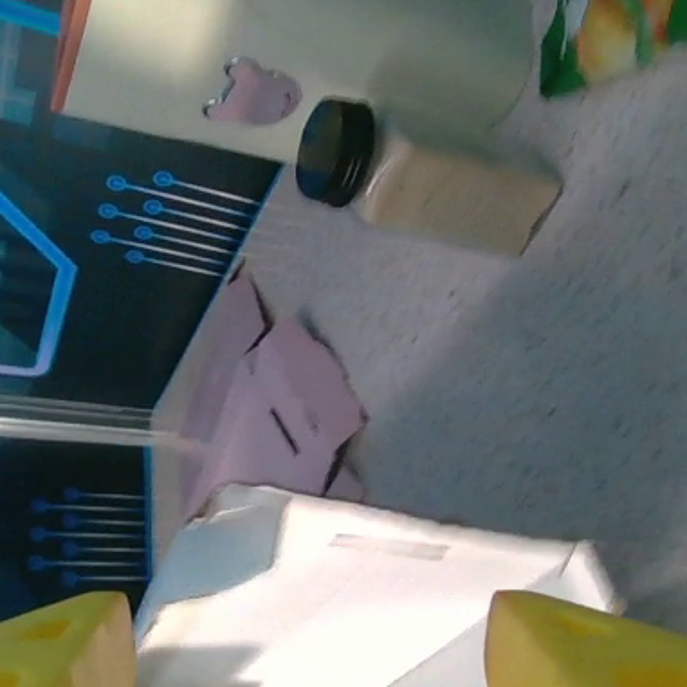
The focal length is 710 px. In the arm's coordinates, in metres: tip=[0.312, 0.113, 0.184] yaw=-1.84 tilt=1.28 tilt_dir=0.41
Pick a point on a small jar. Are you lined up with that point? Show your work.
Small jar: at (440, 193)
Spot straight below the gripper: right of the picture
Offset right in the picture ≈ -0.100 m
Offset up in the picture ≈ 0.166 m
Picture right, in the arm's axes = (cos(yaw), sin(yaw)) = (cos(-1.84), sin(-1.84)) = (-0.266, -0.964)
Picture up, in the arm's axes = (-sin(yaw), cos(yaw)) = (0.964, -0.266)
Move = offset right · picture right + offset up · picture up = -0.100 · (-0.266, -0.964) + 0.166 · (0.964, -0.266) = (0.187, 0.052) m
Goal = tip + move = (0.312, 0.113) + (0.187, 0.052) = (0.499, 0.165) m
Length of the move = √(0.187² + 0.052²) = 0.194 m
Lined up (within 0.02 m)? 0.194 ≥ 0.02, so no
